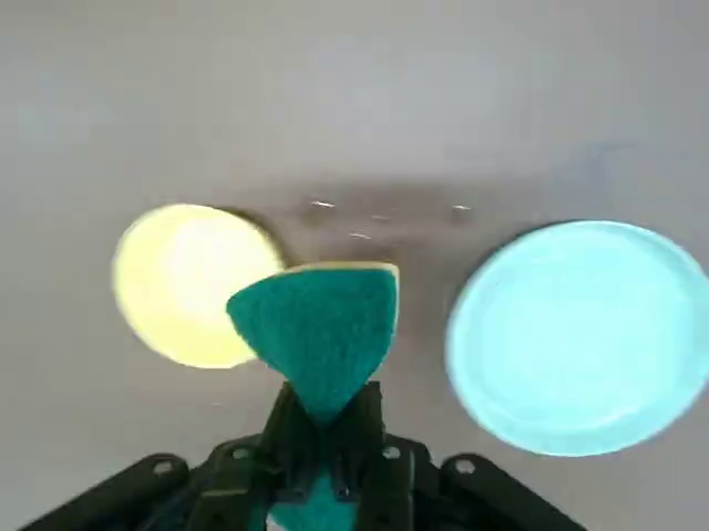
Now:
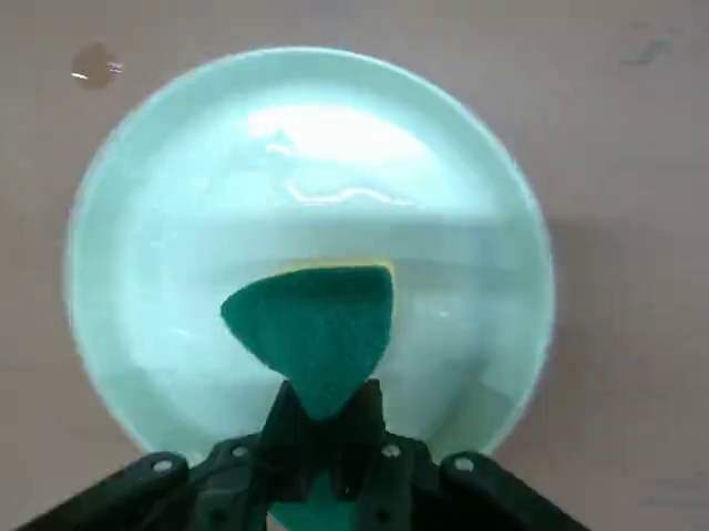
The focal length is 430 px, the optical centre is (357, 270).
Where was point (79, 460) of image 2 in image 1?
[416, 429]
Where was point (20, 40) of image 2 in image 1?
[419, 205]
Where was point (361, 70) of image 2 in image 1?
[625, 231]
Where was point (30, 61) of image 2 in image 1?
[422, 215]
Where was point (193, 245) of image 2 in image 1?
[509, 312]
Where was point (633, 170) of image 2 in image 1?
out of view
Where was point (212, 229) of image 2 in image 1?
[521, 304]
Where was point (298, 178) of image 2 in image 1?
[574, 278]
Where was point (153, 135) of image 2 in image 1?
[503, 260]
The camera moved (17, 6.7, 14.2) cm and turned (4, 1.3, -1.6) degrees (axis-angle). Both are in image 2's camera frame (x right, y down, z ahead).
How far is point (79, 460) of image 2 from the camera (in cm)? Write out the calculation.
Match in image 1: (416, 429)
Lens distortion: small
With the camera's turn undone = (416, 429) rotated by (-4, -1.3, 1.6) degrees = (403, 465)
Disparity in x = 403 − 79 = 324 px
Pixels from centre = 403 − 357 = 46 px
Depth = (focal length × move right − pixels from centre × move ahead) ÷ disparity = (430 × 17 − 46 × 14.2) ÷ 324 = (7310 − 653.2) ÷ 324 = 6656.8 ÷ 324 = 20.5 cm
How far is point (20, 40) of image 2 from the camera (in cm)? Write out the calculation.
Match in image 1: (419, 205)
Lens distortion: small
With the camera's turn undone = (419, 205) rotated by (-4, -1.3, 1.6) degrees = (410, 237)
Disparity in x = 410 − 20 = 390 px
Pixels from centre = 410 − 357 = 53 px
Depth = (focal length × move right − pixels from centre × move ahead) ÷ disparity = (430 × 17 − 53 × 14.2) ÷ 390 = (7310 − 752.6) ÷ 390 = 6557.4 ÷ 390 = 16.8 cm
